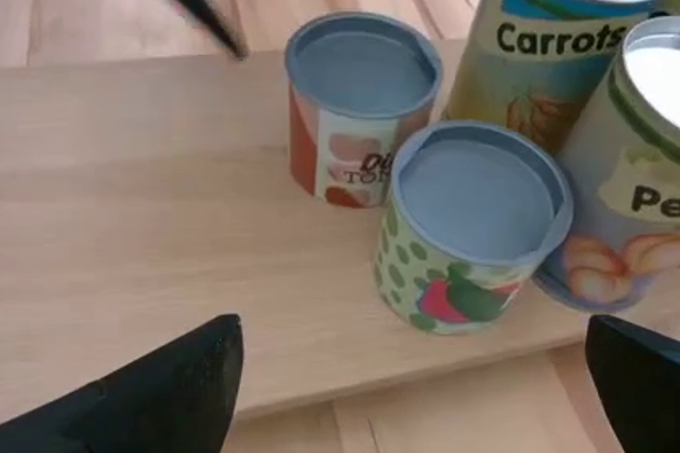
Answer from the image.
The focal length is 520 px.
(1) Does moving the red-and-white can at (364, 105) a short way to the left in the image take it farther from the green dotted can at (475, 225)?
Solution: yes
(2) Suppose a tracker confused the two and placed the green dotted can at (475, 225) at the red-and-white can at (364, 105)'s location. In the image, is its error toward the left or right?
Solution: left
